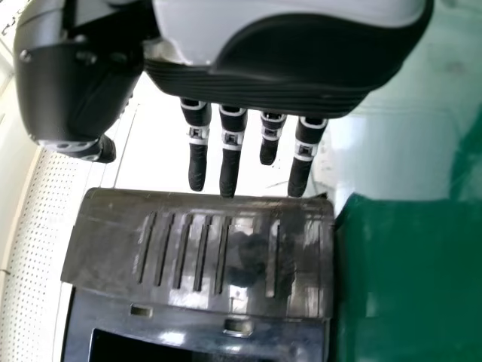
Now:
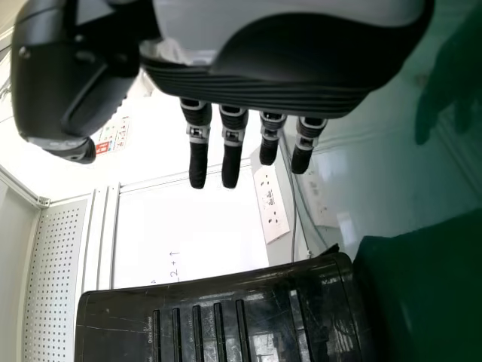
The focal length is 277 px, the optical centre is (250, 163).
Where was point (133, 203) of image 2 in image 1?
[148, 124]
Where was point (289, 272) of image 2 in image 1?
[278, 205]
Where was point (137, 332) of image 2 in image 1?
[131, 230]
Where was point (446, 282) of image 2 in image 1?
[403, 236]
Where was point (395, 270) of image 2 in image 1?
[368, 224]
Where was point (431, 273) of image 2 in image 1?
[394, 227]
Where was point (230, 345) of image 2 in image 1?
[211, 256]
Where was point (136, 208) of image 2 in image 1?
[150, 129]
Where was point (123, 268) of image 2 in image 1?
[125, 183]
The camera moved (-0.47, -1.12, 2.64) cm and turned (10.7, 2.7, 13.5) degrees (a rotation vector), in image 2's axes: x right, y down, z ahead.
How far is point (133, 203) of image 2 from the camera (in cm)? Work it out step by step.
In image 1: (148, 124)
Lens distortion: too large to triangulate
Estimated depth ~ 102.2 cm
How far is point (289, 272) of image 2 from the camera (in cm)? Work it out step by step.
In image 1: (278, 205)
Lens distortion: too large to triangulate
Estimated depth ~ 22.2 cm
